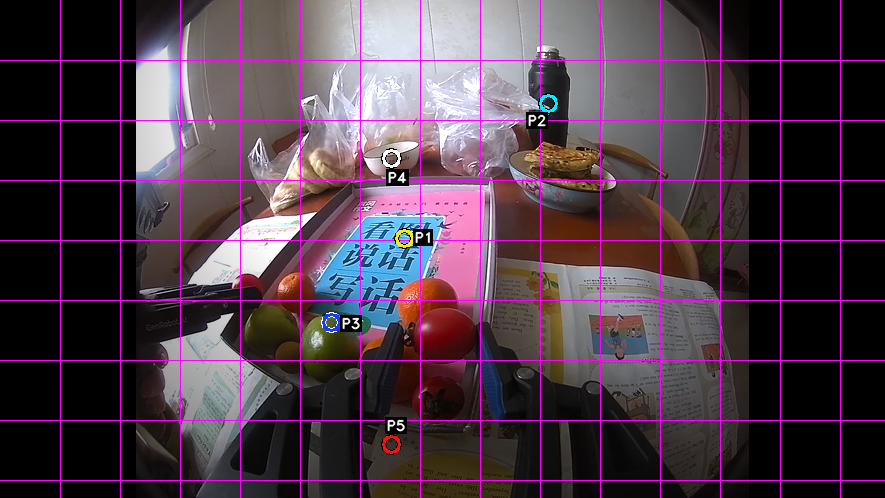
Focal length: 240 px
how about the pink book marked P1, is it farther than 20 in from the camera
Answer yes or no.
No.
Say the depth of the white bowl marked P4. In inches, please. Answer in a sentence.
The white bowl marked P4 appears at a camera distance of 15.4 in.
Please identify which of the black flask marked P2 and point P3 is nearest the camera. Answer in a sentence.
Of the black flask marked P2 and point P3, the shallower in depth is point P3.
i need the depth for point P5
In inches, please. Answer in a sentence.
In camera coordinates, point P5 has a depth of 4.7 in.
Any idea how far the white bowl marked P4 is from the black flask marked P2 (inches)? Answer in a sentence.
A string stretched from the white bowl marked P4 to the black flask marked P2 would measure 14.7 in.
